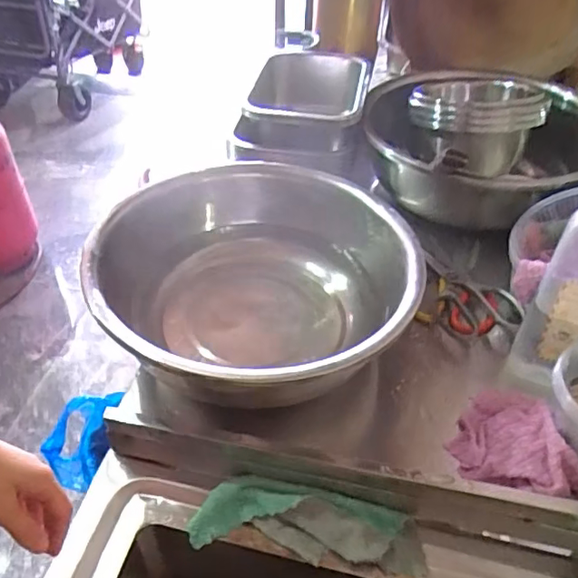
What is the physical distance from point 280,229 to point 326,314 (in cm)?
16.6

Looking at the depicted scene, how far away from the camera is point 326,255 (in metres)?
0.80

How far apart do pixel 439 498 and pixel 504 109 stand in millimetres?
602

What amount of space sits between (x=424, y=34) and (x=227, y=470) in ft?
3.27

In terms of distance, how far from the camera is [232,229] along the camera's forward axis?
2.761 ft

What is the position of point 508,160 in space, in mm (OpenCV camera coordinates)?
(347, -201, 959)

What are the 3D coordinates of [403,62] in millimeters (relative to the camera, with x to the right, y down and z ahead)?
(230, -460, 1238)

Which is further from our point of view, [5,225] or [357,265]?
[5,225]

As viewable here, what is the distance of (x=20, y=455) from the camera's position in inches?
16.89

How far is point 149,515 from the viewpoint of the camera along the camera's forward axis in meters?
0.60

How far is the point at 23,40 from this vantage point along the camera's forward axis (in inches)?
99.61

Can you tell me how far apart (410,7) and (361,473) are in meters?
0.98

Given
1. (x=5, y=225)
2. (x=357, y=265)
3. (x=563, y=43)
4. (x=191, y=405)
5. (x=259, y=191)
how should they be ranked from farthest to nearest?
(x=5, y=225) → (x=563, y=43) → (x=259, y=191) → (x=357, y=265) → (x=191, y=405)

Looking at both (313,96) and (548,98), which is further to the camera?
(313,96)

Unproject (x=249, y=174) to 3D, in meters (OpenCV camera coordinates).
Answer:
(-0.058, -0.160, 0.825)

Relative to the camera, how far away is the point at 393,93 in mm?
957

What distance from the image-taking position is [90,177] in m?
2.58

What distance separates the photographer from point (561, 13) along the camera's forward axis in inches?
43.40

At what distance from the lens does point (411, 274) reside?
2.110ft

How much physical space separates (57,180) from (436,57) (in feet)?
6.47

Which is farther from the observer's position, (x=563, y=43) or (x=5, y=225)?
(x=5, y=225)

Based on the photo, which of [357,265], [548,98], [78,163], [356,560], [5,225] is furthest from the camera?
[78,163]

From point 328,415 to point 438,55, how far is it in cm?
88.6
